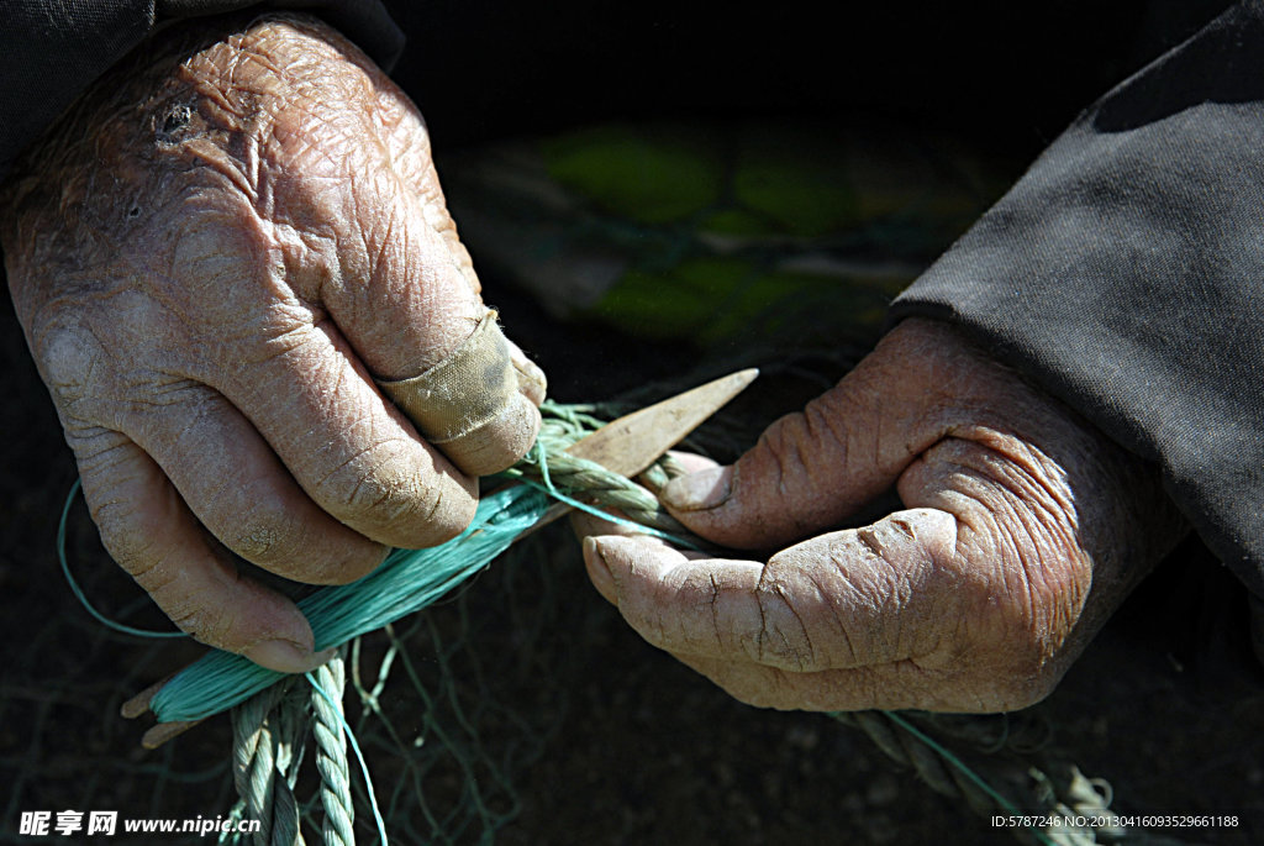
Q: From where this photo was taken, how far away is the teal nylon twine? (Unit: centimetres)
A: 33.1
